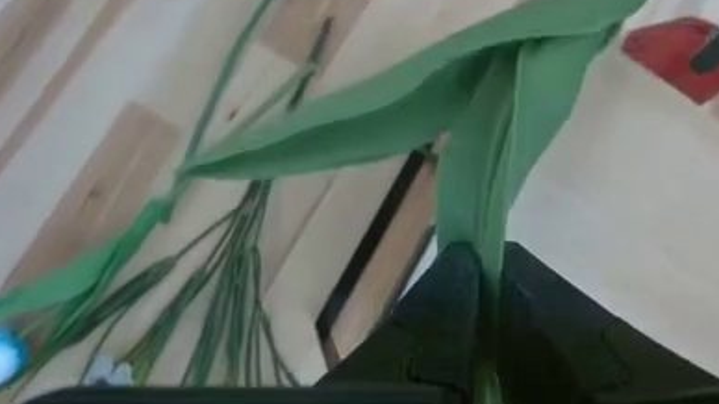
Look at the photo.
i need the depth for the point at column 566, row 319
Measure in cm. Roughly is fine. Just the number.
7
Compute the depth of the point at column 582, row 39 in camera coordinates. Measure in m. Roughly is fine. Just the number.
0.10
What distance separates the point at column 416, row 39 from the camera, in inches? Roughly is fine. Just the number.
16
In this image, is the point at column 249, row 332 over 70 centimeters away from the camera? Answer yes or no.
no
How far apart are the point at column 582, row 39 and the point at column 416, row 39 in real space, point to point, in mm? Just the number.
317
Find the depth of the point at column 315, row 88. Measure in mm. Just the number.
397
